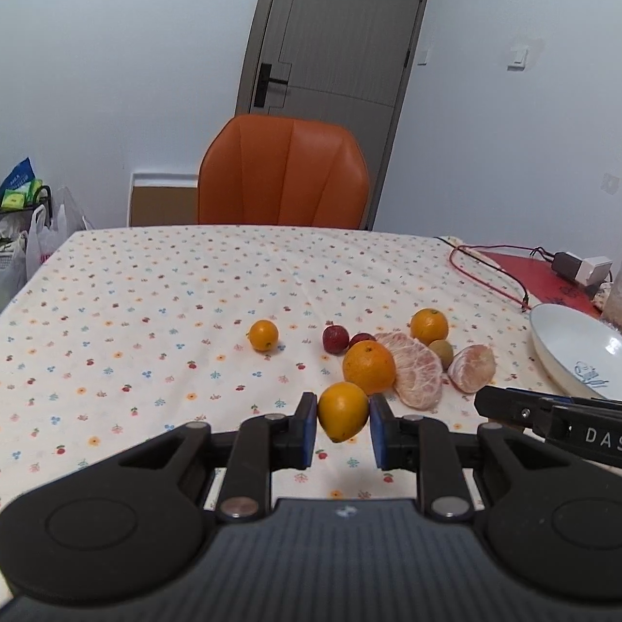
Question: If you cropped inward from the right edge of this photo, which would be cut off first, the big orange at (367, 365) or the small orange at (262, 334)?
A. the big orange
B. the small orange
Answer: A

Question: If the image were mirrored left-to-right, which side would the small orange at (262, 334) be on relative to the big orange at (367, 365), right or left?
A. right
B. left
Answer: A

